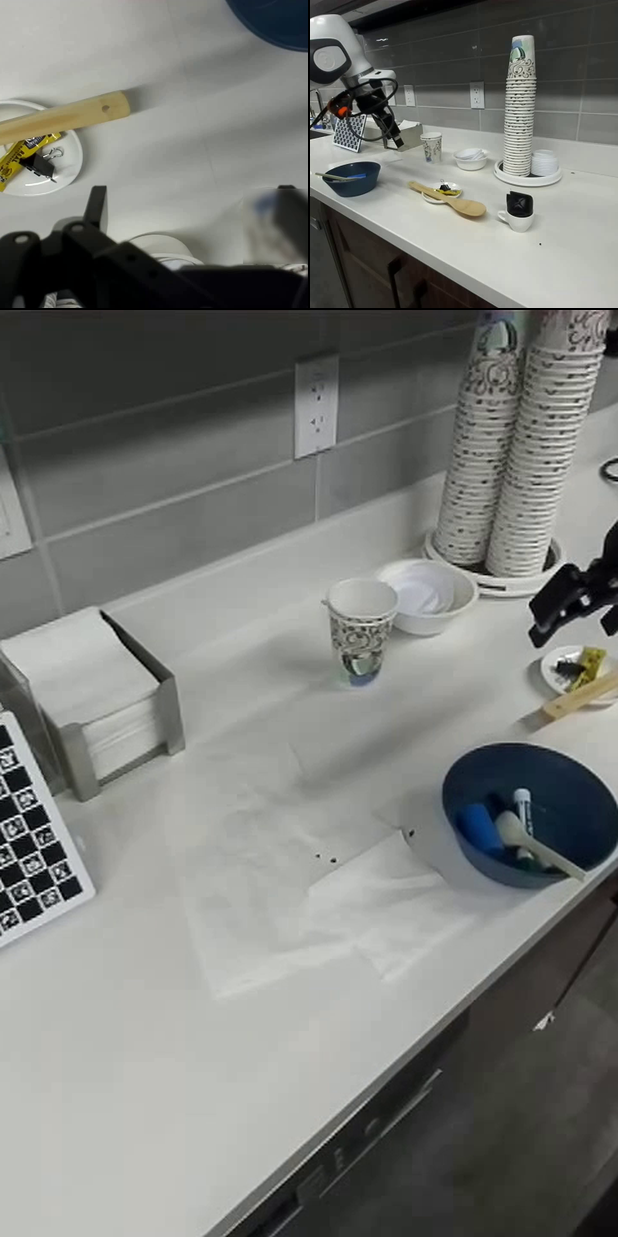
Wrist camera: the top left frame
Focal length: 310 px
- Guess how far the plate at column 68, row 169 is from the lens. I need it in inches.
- About 13 inches
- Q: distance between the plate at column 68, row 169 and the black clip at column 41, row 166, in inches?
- About 1 inch
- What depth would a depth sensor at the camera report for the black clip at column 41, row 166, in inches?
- About 12 inches
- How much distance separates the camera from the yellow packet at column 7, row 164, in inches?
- About 12 inches
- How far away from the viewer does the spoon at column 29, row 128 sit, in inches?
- About 11 inches
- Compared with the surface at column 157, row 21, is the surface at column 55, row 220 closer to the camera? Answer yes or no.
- No
